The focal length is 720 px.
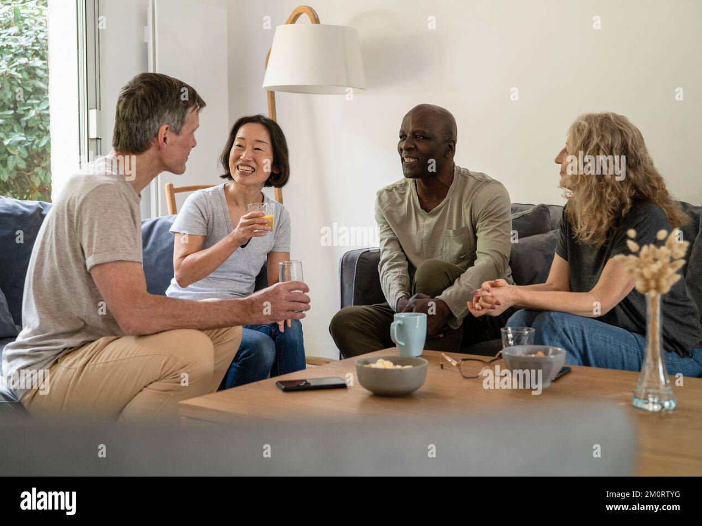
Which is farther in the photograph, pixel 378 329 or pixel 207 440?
pixel 378 329

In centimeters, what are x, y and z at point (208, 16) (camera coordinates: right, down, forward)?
(-81, -140, 411)

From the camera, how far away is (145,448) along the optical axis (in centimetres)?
96

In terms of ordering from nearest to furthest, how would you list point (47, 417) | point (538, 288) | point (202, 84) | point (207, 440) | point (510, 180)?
point (207, 440) → point (47, 417) → point (538, 288) → point (510, 180) → point (202, 84)

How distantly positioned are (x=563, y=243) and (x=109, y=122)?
2508 millimetres

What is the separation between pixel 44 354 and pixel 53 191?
88.4 inches

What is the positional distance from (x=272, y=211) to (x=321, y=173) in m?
1.87

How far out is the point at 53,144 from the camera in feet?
11.8

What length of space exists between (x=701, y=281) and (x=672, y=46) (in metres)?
1.09

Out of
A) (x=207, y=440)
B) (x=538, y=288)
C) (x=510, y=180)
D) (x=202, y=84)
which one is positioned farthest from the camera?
(x=202, y=84)

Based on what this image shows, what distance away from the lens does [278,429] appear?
113cm

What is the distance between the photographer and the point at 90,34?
363 centimetres

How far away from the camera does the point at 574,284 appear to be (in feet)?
6.82

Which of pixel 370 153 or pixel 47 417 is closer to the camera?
pixel 47 417

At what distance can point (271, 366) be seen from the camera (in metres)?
2.26

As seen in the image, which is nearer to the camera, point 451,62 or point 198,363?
point 198,363

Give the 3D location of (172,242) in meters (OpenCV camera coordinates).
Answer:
(-0.62, -0.07, 2.53)

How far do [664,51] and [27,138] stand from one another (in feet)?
9.41

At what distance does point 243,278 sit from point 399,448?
1428mm

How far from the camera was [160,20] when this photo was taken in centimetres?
379

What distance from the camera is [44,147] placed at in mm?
3551

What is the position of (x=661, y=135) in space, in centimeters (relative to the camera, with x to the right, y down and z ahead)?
(121, -49, 281)

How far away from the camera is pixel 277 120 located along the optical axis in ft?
13.5
